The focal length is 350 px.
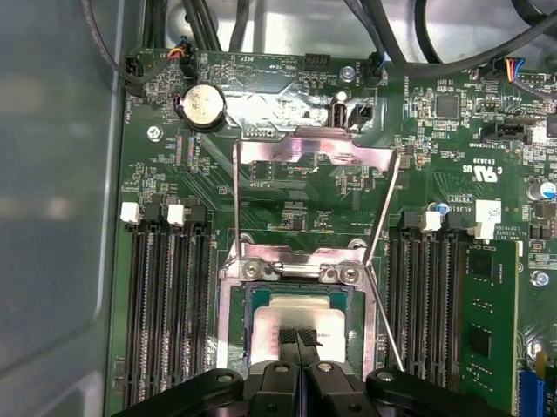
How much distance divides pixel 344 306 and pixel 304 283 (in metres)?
0.02

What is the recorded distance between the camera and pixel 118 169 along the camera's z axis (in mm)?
169

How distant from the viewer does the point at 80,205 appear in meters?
0.14

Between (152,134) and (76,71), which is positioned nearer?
(76,71)

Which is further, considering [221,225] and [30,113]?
[221,225]

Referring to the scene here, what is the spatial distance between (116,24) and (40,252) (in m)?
0.11

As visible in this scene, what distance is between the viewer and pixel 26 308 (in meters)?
0.11

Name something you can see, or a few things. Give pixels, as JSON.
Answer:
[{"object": "cpu cover", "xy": [313, 149]}]

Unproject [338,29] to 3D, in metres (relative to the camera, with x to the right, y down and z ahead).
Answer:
(0.033, -0.099, 0.191)

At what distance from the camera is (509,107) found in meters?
0.18

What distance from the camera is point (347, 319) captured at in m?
0.16

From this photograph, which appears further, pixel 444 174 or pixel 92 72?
pixel 444 174

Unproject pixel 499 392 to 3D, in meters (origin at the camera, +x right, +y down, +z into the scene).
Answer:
(0.091, 0.076, 0.141)

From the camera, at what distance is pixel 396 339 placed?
16.7cm

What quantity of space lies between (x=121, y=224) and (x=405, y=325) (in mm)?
146

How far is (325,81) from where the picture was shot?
175 mm

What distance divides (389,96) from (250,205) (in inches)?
3.53

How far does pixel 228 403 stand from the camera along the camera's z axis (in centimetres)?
9.9
